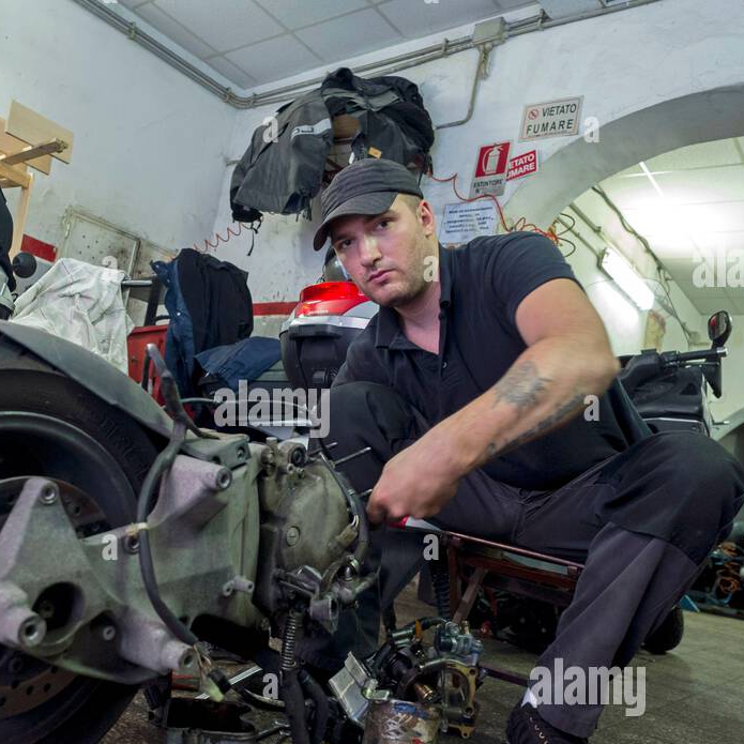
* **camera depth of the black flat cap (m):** 1.5
